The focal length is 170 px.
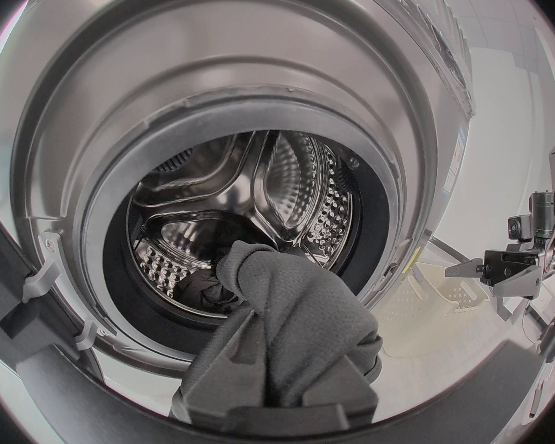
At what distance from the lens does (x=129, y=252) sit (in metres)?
0.14

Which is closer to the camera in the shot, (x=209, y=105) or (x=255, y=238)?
(x=209, y=105)

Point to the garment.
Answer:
(297, 327)

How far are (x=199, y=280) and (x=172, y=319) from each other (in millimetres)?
131

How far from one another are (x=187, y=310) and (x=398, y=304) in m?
0.68

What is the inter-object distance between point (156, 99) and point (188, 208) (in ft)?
1.13

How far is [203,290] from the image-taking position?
29.5 centimetres

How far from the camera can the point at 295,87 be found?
2.79 inches

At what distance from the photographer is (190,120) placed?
0.06 metres

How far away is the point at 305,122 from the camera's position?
0.08 meters

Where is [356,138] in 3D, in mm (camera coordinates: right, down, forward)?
(52, -54, 93)

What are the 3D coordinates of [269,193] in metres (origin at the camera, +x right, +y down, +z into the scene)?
(-0.021, -0.071, 0.413)

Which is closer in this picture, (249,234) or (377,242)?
(377,242)

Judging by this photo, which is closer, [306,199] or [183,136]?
[183,136]

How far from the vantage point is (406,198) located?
0.15 m

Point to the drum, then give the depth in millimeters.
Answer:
(240, 225), 426 millimeters

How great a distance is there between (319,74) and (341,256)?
253 mm

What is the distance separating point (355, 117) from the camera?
8.7cm

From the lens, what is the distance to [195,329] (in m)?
0.20
